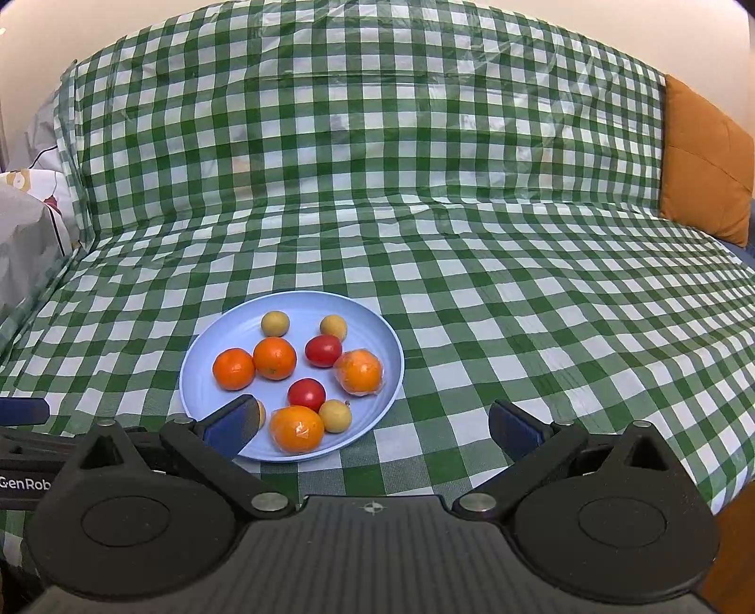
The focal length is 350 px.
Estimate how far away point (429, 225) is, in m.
0.546
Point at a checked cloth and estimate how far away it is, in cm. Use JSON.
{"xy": [457, 169], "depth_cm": 63.6}
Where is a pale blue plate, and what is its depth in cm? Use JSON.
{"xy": [237, 329], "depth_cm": 34.8}
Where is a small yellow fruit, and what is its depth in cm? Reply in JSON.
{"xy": [276, 322], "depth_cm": 34.3}
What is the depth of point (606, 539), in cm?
4.0
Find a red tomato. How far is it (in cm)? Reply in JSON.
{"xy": [307, 393], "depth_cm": 27.1}
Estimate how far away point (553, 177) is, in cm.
65.1
